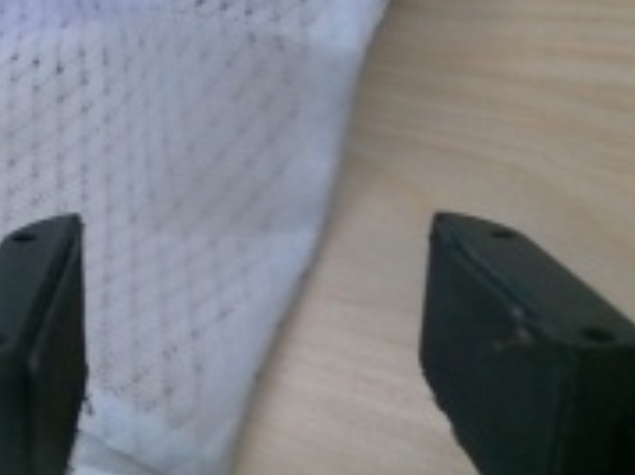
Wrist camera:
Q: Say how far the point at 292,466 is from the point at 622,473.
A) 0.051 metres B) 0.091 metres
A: B
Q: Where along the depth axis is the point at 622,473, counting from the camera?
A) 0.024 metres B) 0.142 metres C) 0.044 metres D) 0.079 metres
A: D
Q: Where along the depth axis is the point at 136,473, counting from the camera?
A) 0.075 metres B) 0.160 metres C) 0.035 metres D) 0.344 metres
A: B
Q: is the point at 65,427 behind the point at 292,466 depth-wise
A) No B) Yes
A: A
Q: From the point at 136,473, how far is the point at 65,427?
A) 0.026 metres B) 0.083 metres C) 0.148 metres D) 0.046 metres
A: B
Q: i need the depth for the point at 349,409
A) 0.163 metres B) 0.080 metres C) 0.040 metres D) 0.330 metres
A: A
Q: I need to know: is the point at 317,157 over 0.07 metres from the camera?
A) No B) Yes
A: B
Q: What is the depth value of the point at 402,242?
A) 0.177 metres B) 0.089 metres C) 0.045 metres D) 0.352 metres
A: A
